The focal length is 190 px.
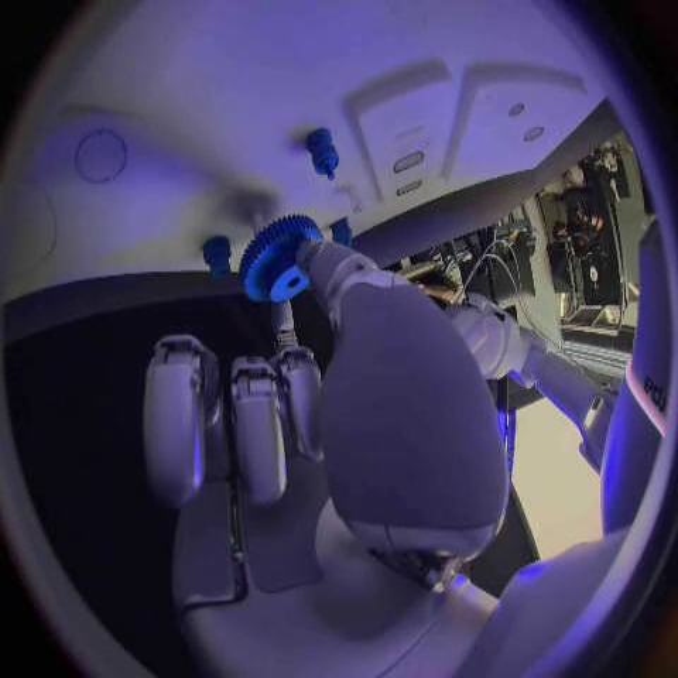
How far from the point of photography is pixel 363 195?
0.150m

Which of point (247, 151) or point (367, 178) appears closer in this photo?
point (247, 151)

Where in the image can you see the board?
(213, 84)

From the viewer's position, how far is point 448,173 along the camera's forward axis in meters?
0.128

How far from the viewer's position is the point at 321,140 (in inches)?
3.02

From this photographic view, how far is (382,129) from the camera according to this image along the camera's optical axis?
76 mm

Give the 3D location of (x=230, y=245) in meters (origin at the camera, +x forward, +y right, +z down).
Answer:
(0.141, -0.088, -0.064)

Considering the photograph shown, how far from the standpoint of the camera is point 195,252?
12.3 cm

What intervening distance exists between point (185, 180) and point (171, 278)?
0.128m

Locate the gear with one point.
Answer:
(277, 259)

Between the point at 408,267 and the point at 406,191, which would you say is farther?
the point at 408,267

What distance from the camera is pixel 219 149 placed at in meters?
0.060

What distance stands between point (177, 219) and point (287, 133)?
76 mm

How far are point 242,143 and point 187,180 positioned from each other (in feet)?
0.103

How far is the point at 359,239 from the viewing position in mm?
262

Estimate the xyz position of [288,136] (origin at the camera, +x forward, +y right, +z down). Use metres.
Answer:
(0.072, -0.022, -0.080)

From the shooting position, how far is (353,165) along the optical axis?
0.109 meters

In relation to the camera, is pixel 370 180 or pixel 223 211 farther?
pixel 370 180

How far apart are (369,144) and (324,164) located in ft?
0.101
